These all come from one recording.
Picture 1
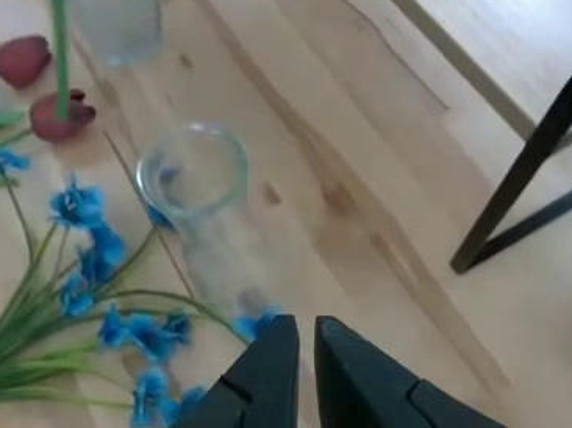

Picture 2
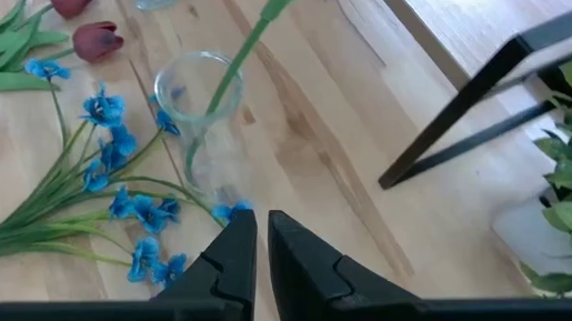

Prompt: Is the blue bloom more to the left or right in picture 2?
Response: left

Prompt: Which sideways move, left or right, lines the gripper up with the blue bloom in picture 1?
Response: left

